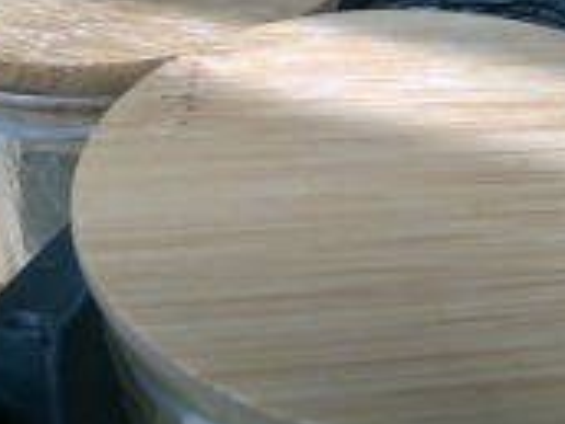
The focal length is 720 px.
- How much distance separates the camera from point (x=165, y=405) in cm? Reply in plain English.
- It's about 6.1 cm away.
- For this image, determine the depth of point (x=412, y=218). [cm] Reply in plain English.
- The depth is 6.8 cm.
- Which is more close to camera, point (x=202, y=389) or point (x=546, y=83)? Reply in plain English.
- That's point (x=202, y=389).
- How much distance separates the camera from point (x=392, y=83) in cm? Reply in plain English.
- Around 8.6 cm.
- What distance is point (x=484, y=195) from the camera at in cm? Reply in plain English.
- Around 7.0 cm.
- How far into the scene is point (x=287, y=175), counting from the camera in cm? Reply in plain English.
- Close to 7.3 cm.
